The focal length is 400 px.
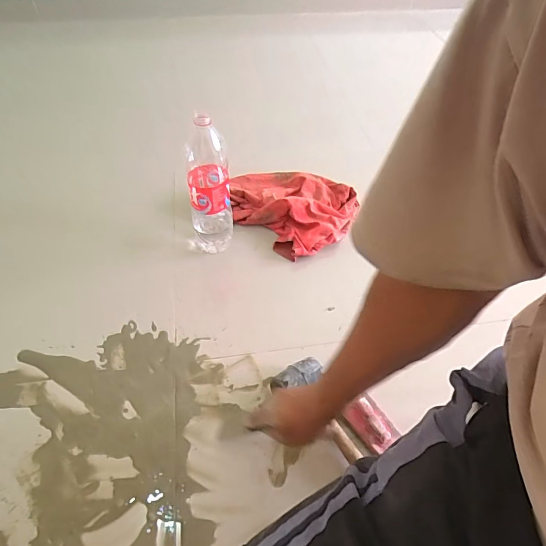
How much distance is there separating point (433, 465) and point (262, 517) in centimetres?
35.9

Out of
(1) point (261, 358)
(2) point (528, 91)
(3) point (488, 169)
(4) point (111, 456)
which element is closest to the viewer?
(2) point (528, 91)

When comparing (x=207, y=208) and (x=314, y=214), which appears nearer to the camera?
(x=207, y=208)

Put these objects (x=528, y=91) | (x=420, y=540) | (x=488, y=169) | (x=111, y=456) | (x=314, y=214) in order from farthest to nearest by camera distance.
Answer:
1. (x=314, y=214)
2. (x=111, y=456)
3. (x=420, y=540)
4. (x=488, y=169)
5. (x=528, y=91)

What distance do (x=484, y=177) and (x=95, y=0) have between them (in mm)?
2120

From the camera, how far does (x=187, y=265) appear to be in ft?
2.925

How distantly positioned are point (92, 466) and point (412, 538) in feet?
1.673

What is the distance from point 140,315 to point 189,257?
17.5 cm

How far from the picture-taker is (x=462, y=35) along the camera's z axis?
0.182 metres

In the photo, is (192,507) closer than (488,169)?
No

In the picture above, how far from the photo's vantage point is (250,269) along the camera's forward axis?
89.5 cm

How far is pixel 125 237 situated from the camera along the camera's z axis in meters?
0.949

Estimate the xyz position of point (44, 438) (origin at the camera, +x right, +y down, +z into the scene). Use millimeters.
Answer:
(-370, 267, 648)

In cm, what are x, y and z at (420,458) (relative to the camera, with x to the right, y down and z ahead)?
(12.3, 15.5, 33.5)

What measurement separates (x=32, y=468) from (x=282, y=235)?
63.5 centimetres

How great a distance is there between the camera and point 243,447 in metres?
0.644

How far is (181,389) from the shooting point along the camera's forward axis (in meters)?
0.707

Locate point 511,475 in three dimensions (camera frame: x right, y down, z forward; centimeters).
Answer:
(18.0, 15.2, 30.3)

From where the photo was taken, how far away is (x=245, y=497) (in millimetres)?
603

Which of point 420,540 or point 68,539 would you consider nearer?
point 420,540

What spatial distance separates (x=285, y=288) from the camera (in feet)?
2.853

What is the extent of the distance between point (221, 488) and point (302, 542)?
1.002 ft

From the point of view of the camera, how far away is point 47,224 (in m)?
0.891
